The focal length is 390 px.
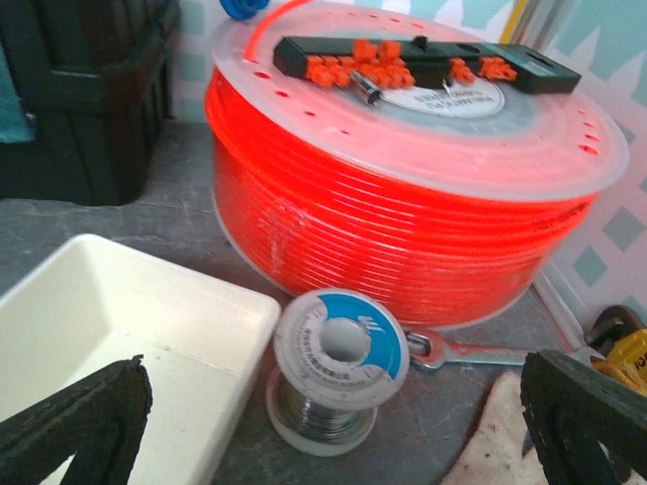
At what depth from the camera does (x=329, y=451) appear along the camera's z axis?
21.0 cm

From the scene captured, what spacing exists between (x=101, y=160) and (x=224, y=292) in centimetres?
16.2

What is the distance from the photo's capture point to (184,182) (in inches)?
13.96

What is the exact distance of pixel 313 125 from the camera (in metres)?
0.21

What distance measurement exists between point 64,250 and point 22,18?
126 mm

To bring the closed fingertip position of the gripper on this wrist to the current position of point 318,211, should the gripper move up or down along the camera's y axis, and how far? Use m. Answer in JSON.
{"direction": "up", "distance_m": 0.050}

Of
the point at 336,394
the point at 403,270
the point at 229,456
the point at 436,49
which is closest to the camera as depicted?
the point at 336,394

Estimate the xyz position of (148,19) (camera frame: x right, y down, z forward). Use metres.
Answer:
(-0.125, -0.165, 0.293)

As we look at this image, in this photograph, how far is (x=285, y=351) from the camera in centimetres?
18.2

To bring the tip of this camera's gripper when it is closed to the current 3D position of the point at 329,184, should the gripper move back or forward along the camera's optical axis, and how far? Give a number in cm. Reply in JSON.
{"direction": "forward", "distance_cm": 11.7}

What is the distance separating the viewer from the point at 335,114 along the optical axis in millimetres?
227

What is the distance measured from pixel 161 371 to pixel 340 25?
30.5cm

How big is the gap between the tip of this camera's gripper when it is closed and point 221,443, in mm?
97

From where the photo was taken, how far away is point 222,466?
20.0 centimetres

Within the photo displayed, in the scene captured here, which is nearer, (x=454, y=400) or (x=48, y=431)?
(x=48, y=431)

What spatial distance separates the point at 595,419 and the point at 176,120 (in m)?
0.44

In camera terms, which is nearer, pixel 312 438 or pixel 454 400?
pixel 312 438

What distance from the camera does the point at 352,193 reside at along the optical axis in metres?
0.21

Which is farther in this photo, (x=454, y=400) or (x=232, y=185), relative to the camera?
(x=232, y=185)

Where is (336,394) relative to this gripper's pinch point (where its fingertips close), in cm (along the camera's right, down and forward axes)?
(0.7, 3.3, 7.6)

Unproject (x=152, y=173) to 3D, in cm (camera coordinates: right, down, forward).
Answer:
(-14.8, -6.2, 35.6)

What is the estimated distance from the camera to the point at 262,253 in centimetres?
27.8

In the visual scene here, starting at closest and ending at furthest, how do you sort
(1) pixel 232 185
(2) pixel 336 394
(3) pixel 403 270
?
(2) pixel 336 394 → (3) pixel 403 270 → (1) pixel 232 185

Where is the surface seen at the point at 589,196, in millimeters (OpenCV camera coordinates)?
(154, -26, 222)

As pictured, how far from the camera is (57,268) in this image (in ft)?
0.60

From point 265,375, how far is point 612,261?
33.1 centimetres

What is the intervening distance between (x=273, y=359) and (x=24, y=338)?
0.420 feet
